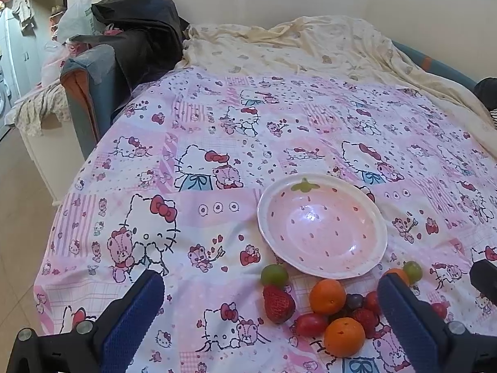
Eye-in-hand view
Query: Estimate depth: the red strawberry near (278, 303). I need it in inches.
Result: 10.0in.
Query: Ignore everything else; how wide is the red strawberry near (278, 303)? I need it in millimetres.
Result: 32mm.
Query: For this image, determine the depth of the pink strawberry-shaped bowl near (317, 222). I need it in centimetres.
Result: 38.6cm.
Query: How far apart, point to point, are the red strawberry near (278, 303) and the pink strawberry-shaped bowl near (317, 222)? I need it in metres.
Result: 0.166m.
